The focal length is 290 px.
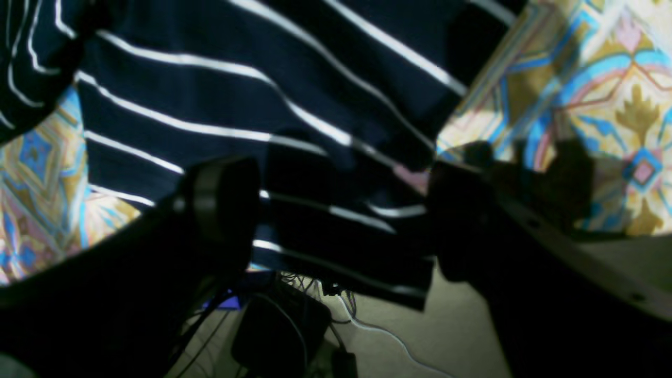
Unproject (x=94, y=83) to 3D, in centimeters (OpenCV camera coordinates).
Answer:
(-11.9, -5.2, 13.9)

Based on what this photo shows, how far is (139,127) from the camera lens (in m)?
0.132

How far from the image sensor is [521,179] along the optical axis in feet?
0.385

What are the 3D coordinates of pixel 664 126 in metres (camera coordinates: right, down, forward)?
(0.120, -0.023, 0.103)

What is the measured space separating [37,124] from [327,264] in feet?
0.610

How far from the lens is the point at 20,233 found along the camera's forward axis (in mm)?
188

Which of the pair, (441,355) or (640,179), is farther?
(441,355)

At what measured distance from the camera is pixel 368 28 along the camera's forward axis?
0.114 metres

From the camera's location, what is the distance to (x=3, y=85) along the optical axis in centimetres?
15.2

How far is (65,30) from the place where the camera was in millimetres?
131

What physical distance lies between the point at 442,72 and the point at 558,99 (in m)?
0.044

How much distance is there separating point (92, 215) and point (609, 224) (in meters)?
0.260

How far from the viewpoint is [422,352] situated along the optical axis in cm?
93.0

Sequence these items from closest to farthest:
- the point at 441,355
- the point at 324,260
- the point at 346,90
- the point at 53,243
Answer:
the point at 346,90
the point at 324,260
the point at 53,243
the point at 441,355

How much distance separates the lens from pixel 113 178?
156 mm

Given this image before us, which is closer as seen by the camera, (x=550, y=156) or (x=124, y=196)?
(x=550, y=156)

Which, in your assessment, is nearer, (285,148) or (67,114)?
(285,148)

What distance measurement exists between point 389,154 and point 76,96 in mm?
171

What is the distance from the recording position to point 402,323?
931 millimetres

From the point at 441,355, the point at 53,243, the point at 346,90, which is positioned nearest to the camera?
the point at 346,90

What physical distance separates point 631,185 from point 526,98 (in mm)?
53

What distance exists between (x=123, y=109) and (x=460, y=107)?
153mm

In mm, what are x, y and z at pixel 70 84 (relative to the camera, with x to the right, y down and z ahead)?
(-141, -56, 150)
